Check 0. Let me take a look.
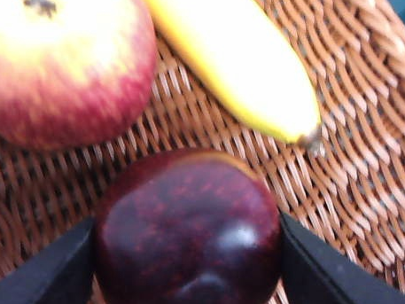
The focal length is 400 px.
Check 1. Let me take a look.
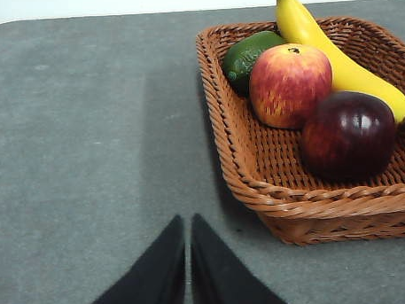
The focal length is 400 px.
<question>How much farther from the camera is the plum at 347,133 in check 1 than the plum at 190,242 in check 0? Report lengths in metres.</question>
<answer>0.168 m</answer>
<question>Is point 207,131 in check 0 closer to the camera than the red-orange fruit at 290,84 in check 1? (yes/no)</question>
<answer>Yes</answer>
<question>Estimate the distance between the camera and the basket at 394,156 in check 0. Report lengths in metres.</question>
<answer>Roughly 0.156 m</answer>
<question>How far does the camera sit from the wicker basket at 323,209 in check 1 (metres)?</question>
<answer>Roughly 0.212 m</answer>
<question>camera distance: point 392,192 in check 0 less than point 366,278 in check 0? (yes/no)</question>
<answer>No</answer>
